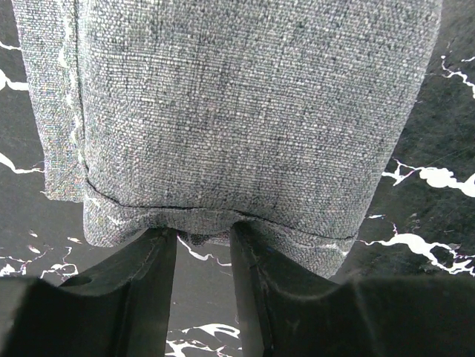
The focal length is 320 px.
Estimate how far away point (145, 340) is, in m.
0.077
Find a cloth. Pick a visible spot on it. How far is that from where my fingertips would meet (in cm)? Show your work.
Where the fingertips would meet: pixel (202, 220), depth ≈ 14.9 cm
Cloth: pixel (223, 107), depth ≈ 9.3 cm
Forward = object depth − fingertip depth = 9.3 − 14.9 = -5.6 cm
Right of the fingertips ≈ 0.7 cm
Down from the fingertips ≈ -3.9 cm
Straight-line distance = √(forward² + right² + down²) = √((-5.6)² + 0.7² + (-3.9)²) = 6.9 cm
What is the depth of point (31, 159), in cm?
15.1
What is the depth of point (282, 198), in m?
0.104
